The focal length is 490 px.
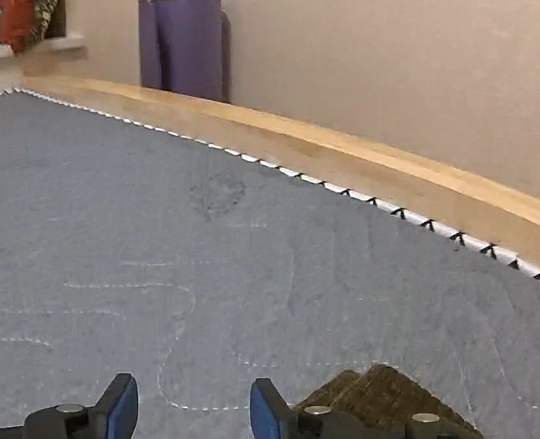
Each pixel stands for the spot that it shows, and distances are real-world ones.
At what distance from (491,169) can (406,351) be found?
0.609 meters

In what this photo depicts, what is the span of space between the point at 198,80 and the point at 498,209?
847 millimetres

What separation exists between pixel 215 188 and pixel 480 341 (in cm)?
32.8

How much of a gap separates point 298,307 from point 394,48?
27.42 inches

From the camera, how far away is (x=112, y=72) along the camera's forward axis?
4.455 ft

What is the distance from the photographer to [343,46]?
94.3cm

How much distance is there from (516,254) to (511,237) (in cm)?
1.6

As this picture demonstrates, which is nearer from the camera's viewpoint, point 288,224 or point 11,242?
point 11,242

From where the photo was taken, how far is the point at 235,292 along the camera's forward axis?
13.42 inches

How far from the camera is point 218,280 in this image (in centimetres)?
35.5

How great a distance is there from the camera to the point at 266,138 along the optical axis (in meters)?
0.610

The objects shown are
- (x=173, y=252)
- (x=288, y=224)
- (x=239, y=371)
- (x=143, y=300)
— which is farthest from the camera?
(x=288, y=224)

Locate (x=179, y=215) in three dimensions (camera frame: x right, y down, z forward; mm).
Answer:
(-87, -4, 463)

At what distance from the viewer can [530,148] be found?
0.729m

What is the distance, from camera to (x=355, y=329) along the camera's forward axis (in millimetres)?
310

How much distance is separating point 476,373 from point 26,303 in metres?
0.304

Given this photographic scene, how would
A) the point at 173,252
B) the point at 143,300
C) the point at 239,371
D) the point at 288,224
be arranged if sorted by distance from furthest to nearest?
the point at 288,224
the point at 173,252
the point at 143,300
the point at 239,371

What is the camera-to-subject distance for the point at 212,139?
68.7cm

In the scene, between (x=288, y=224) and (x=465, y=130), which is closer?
(x=288, y=224)

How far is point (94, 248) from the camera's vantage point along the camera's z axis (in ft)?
1.286

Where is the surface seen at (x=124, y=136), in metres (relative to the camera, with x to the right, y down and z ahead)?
(-0.225, -0.134, 0.737)

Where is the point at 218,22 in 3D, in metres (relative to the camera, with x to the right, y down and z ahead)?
(-0.109, -0.476, 1.110)

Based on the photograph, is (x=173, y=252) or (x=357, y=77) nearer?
(x=173, y=252)
